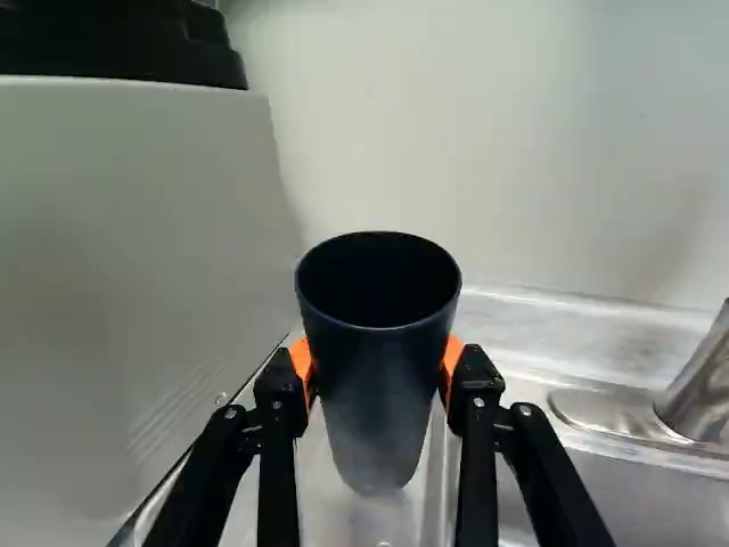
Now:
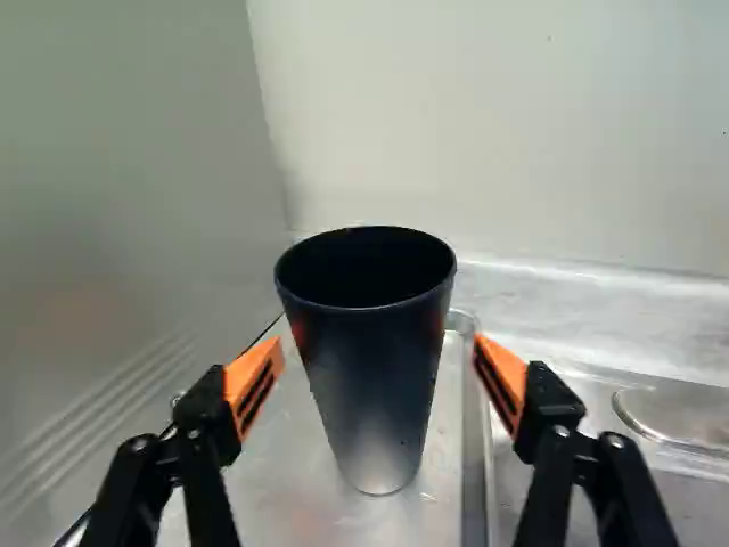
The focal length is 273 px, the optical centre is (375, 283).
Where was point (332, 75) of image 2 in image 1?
[333, 139]
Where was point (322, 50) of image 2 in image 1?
[326, 120]
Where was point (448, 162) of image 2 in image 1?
[426, 209]
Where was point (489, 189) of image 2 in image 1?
[458, 231]
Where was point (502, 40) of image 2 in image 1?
[466, 124]
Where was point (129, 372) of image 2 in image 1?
[190, 380]
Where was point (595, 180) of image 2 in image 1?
[537, 228]
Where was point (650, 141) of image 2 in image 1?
[577, 202]
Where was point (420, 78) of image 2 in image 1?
[404, 146]
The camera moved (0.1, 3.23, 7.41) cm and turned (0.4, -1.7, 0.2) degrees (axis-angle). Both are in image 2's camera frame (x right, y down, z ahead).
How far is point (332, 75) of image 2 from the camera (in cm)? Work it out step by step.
Same point in image 1: (333, 139)
Lens distortion: small
Without the rotation = (333, 139) rotated by (-0.4, 1.7, -0.2) degrees = (341, 142)
Parallax in y = 142 - 75 = 67 px
Pixels from centre = 142 - 283 = -141 px
Depth = (focal length × move down - pixels from centre × move ahead) / parallax = (273 × 3.23 - (-141) × 7.41) / 67 = (881.79 - (-1044.81)) / 67 = 1926.6 / 67 = 28.8 cm
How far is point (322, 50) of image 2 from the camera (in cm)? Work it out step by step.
Same point in image 1: (326, 120)
Lens distortion: small
Without the rotation = (326, 120) rotated by (-0.4, 1.7, -0.2) degrees = (334, 124)
Parallax in y = 124 - 50 = 74 px
Pixels from centre = 124 - 283 = -159 px
Depth = (focal length × move down - pixels from centre × move ahead) / parallax = (273 × 3.23 - (-159) × 7.41) / 74 = (881.79 - (-1178.19)) / 74 = 2059.98 / 74 = 27.8 cm
